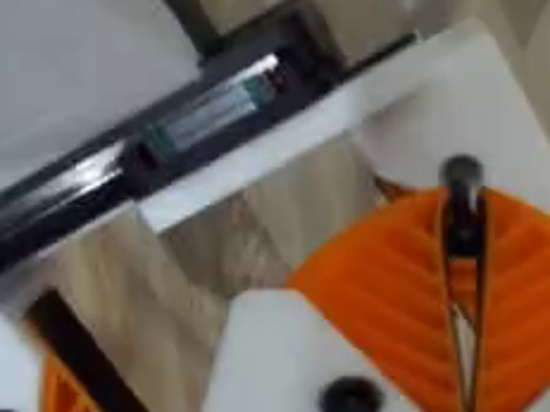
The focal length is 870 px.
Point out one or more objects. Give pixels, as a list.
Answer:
- thin dark screw (460, 220)

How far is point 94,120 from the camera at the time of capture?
0.18 metres

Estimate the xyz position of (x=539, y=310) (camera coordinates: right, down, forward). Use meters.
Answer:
(0.044, 0.018, 0.143)

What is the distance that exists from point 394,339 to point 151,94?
0.246 ft

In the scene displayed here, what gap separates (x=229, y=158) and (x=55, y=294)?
8.1 cm

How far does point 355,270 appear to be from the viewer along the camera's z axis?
6.25 inches

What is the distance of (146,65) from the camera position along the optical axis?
0.17 meters

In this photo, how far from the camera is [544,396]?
0.12 metres

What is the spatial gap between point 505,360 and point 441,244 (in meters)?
0.03

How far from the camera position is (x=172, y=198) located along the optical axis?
19.6cm

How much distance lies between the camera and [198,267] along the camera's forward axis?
0.42m

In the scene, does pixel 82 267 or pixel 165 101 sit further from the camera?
pixel 82 267

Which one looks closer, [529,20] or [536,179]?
[536,179]

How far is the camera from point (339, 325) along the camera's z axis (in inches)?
5.68

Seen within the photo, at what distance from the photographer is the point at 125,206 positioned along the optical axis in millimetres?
208

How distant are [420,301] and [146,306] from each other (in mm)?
293

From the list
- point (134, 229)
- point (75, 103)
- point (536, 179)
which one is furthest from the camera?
point (134, 229)

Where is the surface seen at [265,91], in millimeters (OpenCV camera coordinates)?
(-2, -24, 188)
